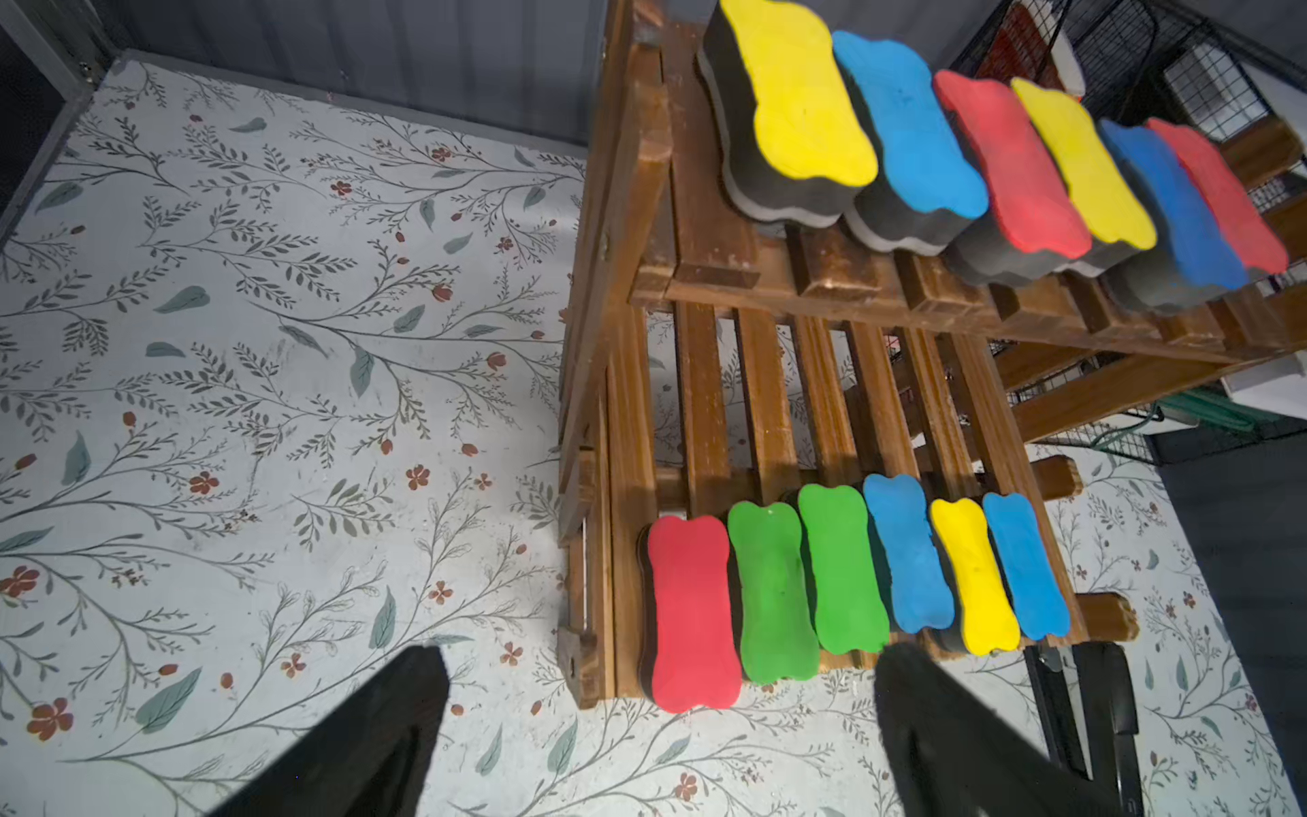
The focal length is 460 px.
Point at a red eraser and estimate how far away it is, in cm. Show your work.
Location: (696, 662)
Edge pixels: (655, 614), (731, 612)
Size in pixels = sqrt((731 - 655)^2 + (614 - 612)^2) = 76 px
Real size: about 3.2 cm
Distance from the camera = focal length * real size / size in pixels = 460 * 3.2 / 76 = 19.4 cm
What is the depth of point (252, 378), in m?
0.330
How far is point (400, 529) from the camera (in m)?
0.321
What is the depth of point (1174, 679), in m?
0.450
